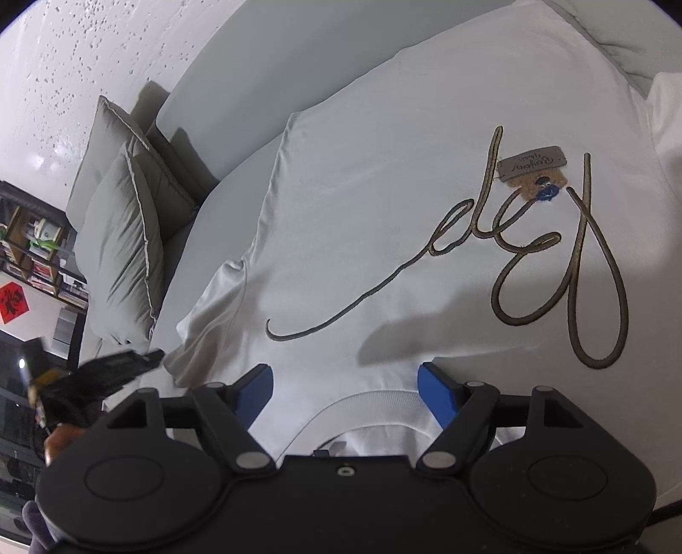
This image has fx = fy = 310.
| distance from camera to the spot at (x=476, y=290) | 6 inches. |
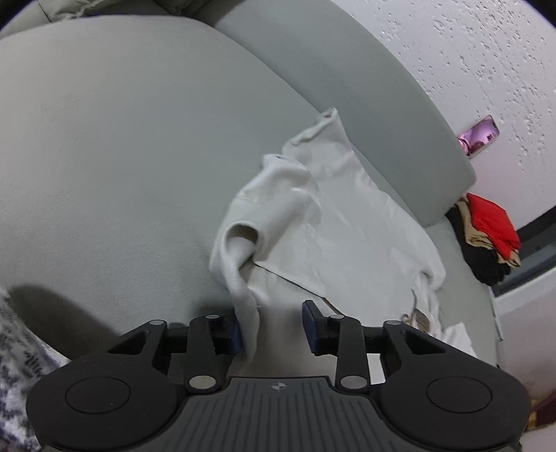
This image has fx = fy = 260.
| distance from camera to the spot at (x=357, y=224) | 14 inches. |
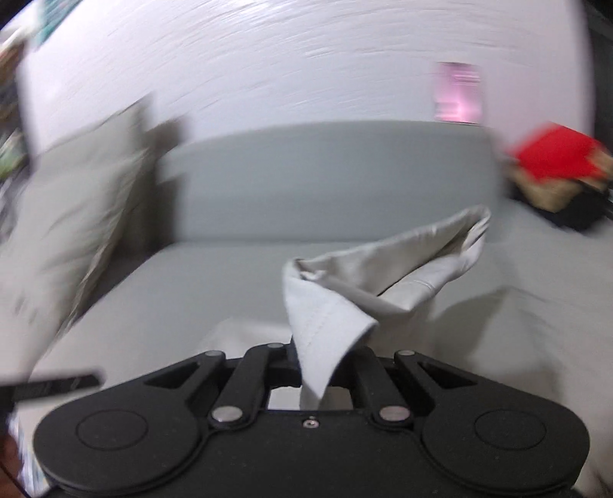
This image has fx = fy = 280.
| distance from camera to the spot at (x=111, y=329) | 16 inches. |
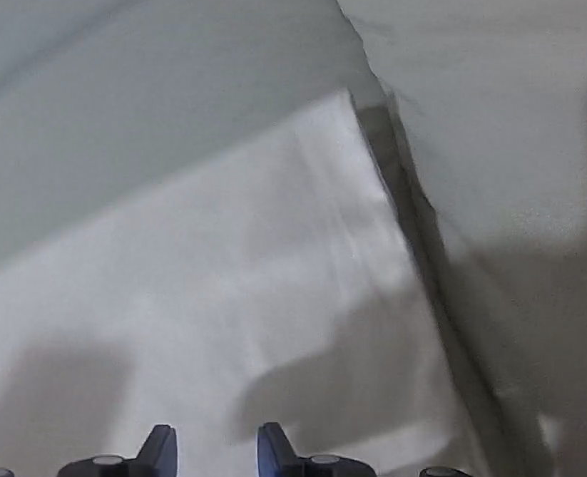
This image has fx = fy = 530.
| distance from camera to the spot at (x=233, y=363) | 8 inches. |
